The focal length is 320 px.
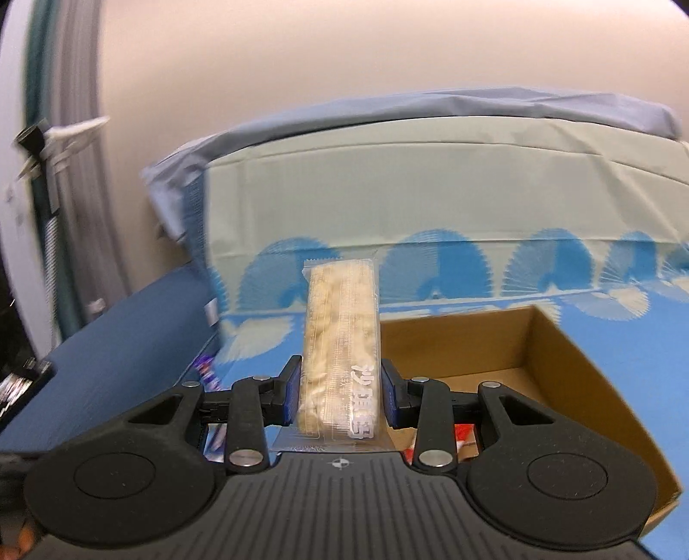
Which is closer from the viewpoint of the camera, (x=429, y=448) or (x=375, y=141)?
(x=429, y=448)

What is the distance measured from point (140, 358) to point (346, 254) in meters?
0.455

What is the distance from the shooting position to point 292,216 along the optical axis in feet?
2.236

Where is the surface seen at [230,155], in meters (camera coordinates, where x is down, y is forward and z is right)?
(-0.316, 0.685, -0.264)

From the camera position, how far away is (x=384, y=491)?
4.8 cm

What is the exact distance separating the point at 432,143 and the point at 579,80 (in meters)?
0.612

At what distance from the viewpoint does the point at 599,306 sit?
0.559 m

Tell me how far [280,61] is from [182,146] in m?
0.370

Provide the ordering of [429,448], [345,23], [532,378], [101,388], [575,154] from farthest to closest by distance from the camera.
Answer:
1. [345,23]
2. [575,154]
3. [532,378]
4. [101,388]
5. [429,448]

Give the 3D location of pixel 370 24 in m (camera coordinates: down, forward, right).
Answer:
(-0.725, 0.659, 0.079)

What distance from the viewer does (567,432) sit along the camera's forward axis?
0.055m

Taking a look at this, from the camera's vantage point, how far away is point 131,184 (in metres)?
0.861

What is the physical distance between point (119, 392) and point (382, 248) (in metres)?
0.561

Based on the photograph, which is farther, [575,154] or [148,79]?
[148,79]

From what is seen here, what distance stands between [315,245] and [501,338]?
42.8cm

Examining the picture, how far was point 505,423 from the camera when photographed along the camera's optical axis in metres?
0.064

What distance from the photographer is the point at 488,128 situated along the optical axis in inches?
24.11

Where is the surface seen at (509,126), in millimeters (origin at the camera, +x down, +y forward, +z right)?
(-377, 605, 391)

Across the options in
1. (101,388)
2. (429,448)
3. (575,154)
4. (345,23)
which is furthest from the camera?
(345,23)

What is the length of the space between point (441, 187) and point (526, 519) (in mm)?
683

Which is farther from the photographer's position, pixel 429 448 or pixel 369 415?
pixel 369 415

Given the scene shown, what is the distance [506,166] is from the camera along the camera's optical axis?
2.020 feet

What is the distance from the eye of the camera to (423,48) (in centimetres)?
66.7
